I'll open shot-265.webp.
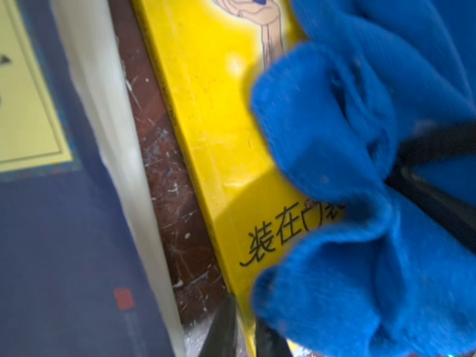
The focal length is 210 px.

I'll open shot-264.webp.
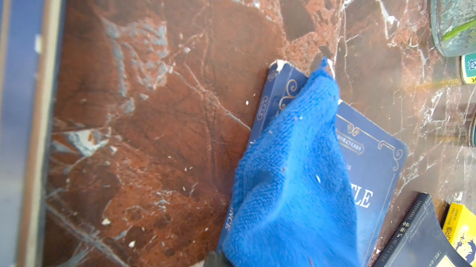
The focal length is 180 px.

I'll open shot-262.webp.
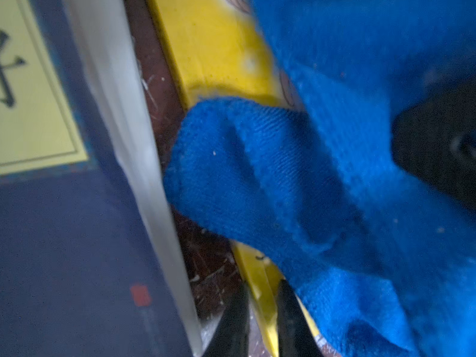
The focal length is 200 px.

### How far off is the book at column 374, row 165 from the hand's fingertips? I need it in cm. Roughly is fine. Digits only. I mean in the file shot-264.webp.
15

